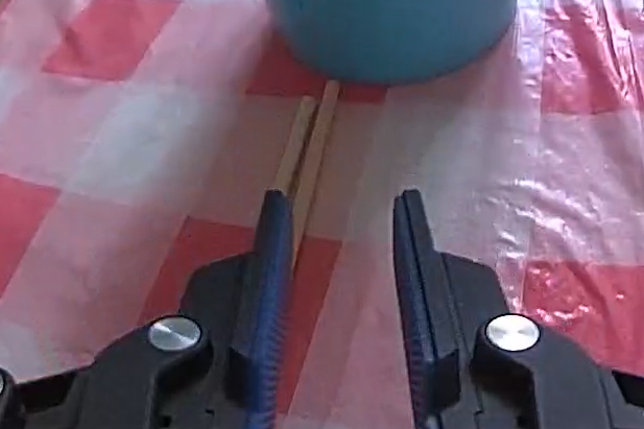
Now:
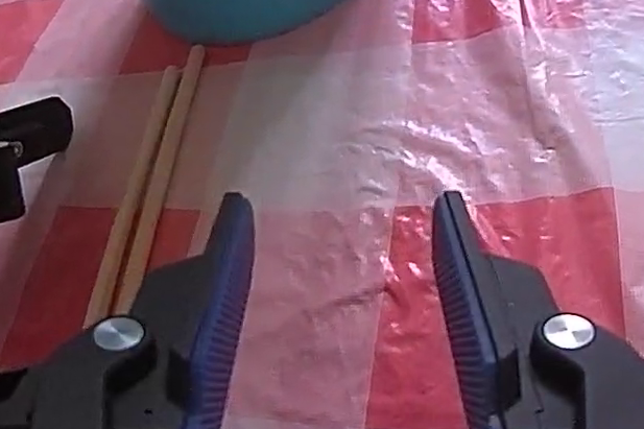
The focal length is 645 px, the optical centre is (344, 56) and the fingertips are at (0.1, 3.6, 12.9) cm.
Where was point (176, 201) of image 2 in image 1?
[317, 229]
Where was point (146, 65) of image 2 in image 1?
[276, 90]
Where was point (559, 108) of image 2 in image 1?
out of view
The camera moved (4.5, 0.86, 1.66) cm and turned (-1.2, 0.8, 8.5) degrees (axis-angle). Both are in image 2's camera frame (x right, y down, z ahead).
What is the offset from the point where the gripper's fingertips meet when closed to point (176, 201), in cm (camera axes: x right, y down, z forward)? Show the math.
Match in image 1: (317, 229)
Lens distortion: small
Without the rotation = (317, 229) rotated by (1.2, -0.8, -8.5) degrees = (333, 217)
Shift in x = 333 − 176 = 157 px
Pixels from centre = 333 − 344 = -11 px
Depth = (focal length × move right − pixels from centre × move ahead) / shift = (645 × 4.5 − (-11) × 1.66) / 157 = (2902.5 − (-18.26)) / 157 = 2920.76 / 157 = 18.6 cm
Right of the camera ≈ -5.1 cm
Down from the camera ≈ 4.4 cm
Offset = (right, down, depth) − fingertips = (-5.1, 4.4, 18.6) − (0.1, 3.6, 12.9) = (-5.2, 0.8, 5.7) cm
Between the fingers? no
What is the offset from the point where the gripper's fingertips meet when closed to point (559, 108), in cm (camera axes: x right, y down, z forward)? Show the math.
Match in image 1: out of view, so can't triangulate
Depth ≈ 16.4 cm
Right of the camera ≈ 5.7 cm
Down from the camera ≈ 1.4 cm
Offset = (right, down, depth) − fingertips = (5.7, 1.4, 16.4) − (0.1, 3.6, 12.9) = (5.6, -2.2, 3.5) cm
Between the fingers? no
